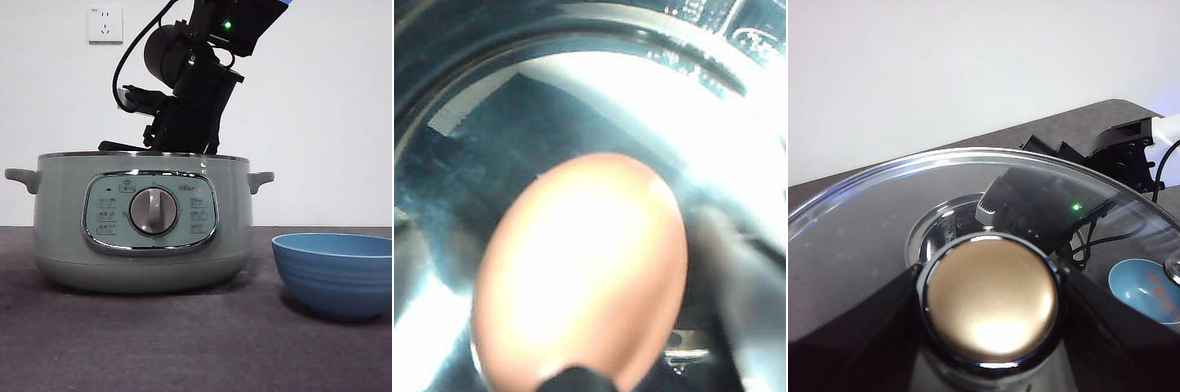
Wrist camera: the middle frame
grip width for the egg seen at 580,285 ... 1.8 in
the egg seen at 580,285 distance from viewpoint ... 4.0 in
